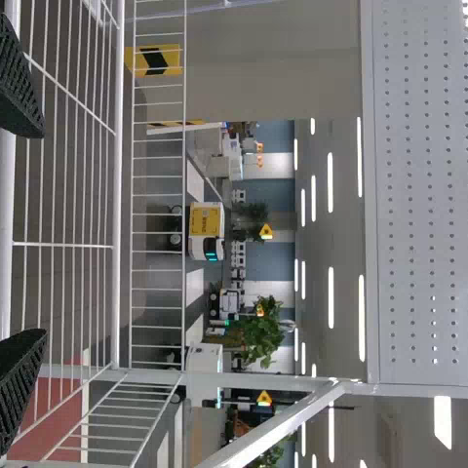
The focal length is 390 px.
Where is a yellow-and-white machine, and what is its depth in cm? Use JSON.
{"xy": [206, 239], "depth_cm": 483.2}
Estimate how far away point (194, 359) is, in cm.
455.7
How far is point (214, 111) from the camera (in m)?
2.18
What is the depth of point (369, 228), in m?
0.51
